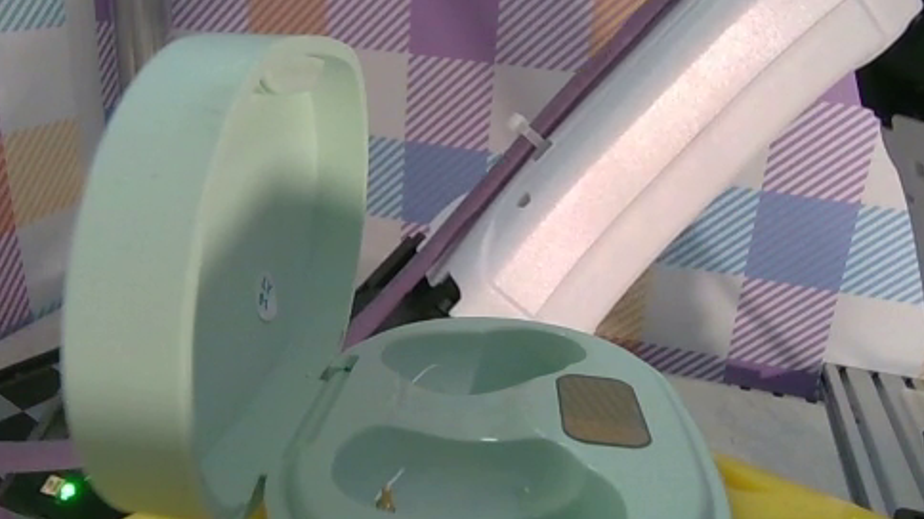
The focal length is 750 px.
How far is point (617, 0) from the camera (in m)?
0.681
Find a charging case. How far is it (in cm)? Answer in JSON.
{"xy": [485, 491], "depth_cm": 7.0}
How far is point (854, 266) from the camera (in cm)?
69.7
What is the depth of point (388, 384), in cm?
8.0
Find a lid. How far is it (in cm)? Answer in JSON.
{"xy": [180, 401], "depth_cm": 4.9}
